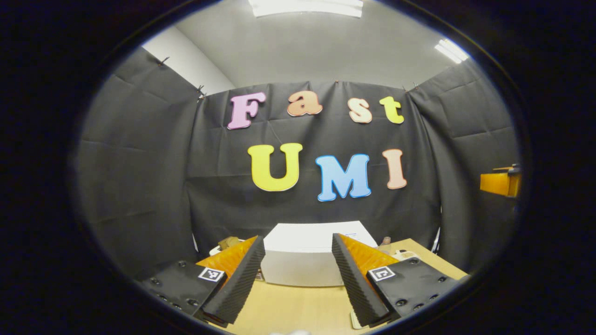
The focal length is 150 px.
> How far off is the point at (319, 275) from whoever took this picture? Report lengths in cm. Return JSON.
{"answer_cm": 42.0}
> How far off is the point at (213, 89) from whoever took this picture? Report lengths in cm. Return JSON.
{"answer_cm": 191.1}
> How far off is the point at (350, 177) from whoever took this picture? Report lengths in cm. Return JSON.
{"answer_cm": 88.2}
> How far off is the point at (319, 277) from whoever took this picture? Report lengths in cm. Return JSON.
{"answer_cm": 42.0}
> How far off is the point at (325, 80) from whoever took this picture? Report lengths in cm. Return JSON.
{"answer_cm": 107.2}
